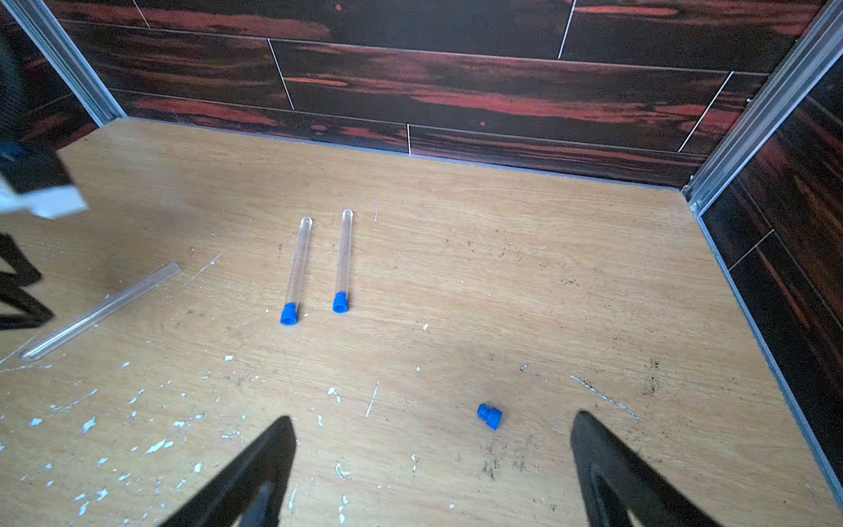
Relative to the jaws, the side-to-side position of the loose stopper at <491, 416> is 2.2 in right.
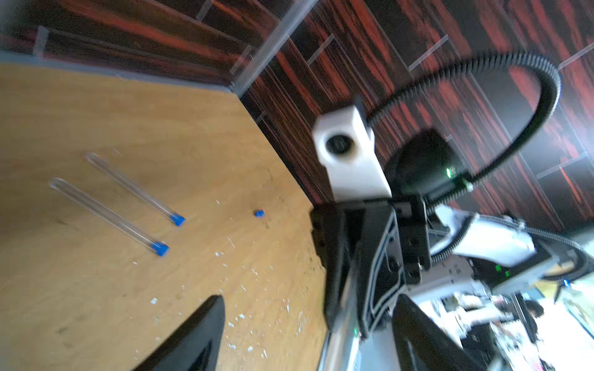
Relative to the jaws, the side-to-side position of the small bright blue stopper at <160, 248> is 8.8 in left.
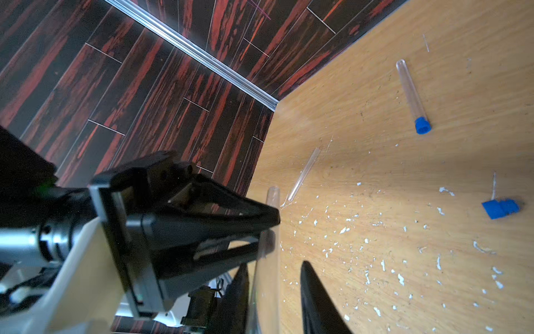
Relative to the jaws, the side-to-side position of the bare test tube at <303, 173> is 3.3 in right.
